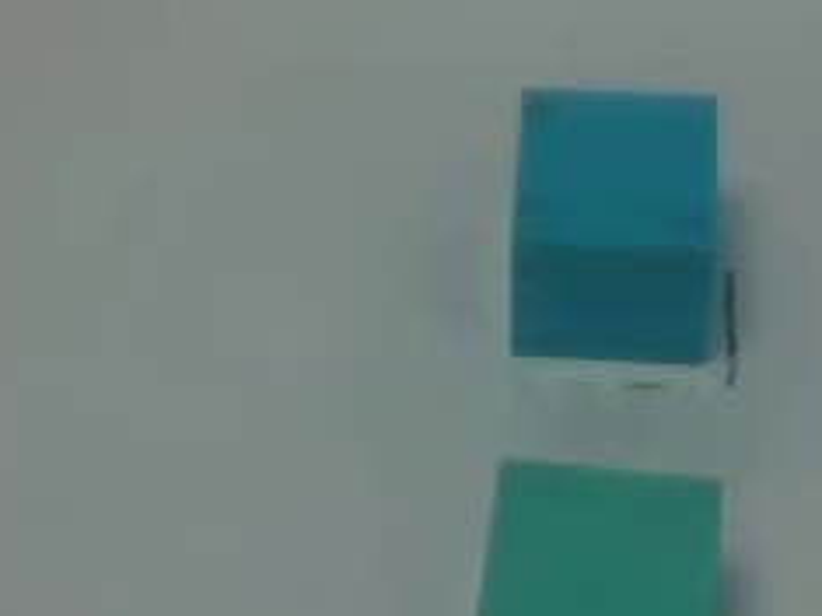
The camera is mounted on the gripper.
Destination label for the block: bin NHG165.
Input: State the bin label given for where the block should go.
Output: The block should go to bin NHG165.
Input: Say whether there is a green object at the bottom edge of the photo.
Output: Yes, a green object is partly visible at the bottom edge.
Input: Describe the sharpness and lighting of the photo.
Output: Blurry and dim
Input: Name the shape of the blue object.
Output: A cube
Input: Let me know the depth of the sky-blue cube at (613, 215).
Output: Maybe 41.6 centimeters.
Input: Looking at the picture, what's the actual width of the sky-blue cube at (613, 215)?
Output: My estimate is 4.0 centimeters.
